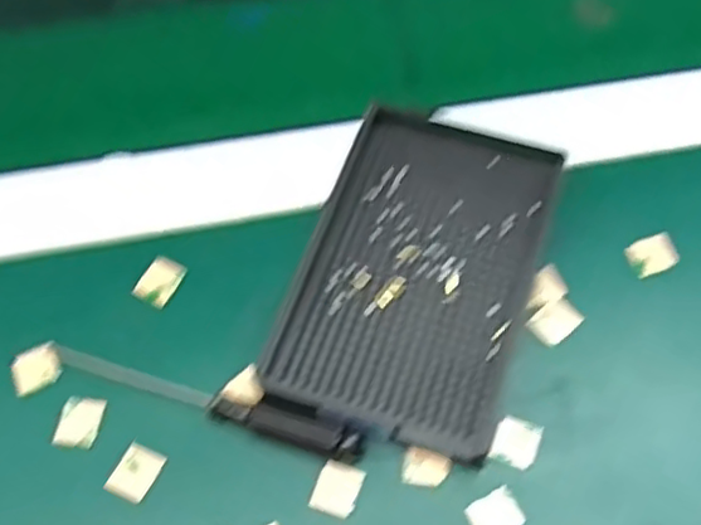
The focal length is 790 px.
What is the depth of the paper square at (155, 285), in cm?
33.2
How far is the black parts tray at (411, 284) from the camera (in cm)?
32.2
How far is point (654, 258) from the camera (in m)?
0.34
